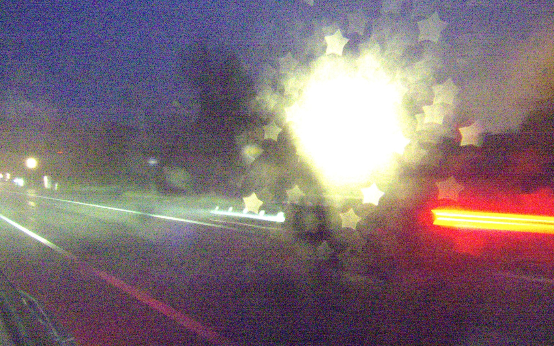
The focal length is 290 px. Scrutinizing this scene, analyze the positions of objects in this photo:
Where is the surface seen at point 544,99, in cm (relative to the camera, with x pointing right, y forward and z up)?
(2973, 3145, 766)

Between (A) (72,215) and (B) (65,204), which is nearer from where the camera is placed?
(A) (72,215)

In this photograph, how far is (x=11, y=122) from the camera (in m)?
3.05

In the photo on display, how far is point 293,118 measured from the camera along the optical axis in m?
44.7

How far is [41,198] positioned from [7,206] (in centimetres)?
790

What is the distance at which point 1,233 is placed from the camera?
798 cm

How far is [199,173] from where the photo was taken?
37.4 metres

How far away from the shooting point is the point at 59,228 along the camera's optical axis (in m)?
8.75

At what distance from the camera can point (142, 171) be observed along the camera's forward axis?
38656 mm

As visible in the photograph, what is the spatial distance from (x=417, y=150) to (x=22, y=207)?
60.5 m

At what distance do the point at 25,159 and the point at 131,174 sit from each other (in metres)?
41.9

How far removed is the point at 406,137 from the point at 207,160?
43.2 meters

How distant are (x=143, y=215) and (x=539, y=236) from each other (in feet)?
39.6

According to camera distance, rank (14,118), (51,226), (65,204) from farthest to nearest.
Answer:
(65,204) > (51,226) > (14,118)

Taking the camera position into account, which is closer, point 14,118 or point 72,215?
point 14,118

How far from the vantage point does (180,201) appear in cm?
1778

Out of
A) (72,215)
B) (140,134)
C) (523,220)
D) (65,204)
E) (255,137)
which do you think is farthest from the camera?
(140,134)

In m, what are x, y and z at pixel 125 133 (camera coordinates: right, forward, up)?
(-23.09, 45.22, 5.92)

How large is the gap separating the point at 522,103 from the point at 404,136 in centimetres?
2647

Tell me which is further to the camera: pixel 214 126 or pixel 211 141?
pixel 214 126

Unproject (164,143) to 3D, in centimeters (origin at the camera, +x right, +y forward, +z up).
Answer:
(-1720, 4590, 437)

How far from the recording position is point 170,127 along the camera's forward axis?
45.9 m

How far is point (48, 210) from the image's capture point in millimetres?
14109
